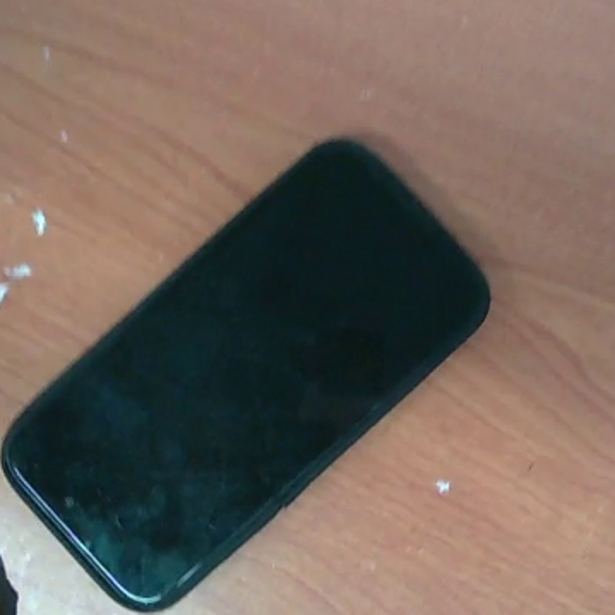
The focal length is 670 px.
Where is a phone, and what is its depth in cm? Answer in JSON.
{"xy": [331, 297], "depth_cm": 20.6}
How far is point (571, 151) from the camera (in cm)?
21.1
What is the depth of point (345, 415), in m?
0.205
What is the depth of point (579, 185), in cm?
21.1
